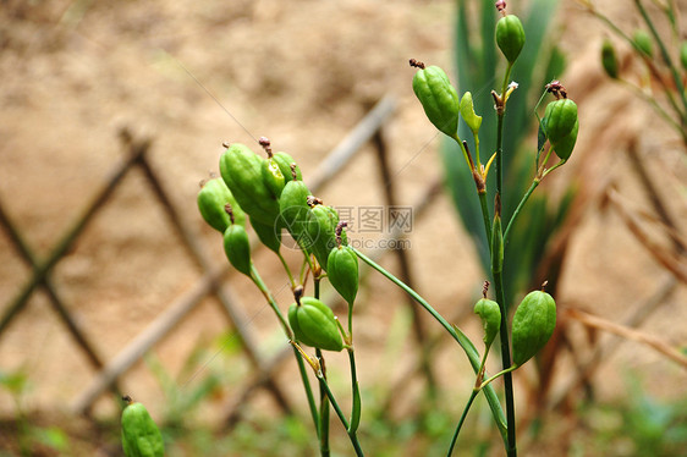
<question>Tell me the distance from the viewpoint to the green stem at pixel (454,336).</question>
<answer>360 millimeters</answer>
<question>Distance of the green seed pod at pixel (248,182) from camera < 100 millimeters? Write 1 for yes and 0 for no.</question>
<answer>0</answer>
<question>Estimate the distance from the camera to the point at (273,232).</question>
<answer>385 millimeters</answer>
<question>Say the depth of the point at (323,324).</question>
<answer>348 millimeters</answer>
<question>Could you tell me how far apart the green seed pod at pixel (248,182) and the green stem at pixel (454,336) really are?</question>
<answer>84 millimeters</answer>
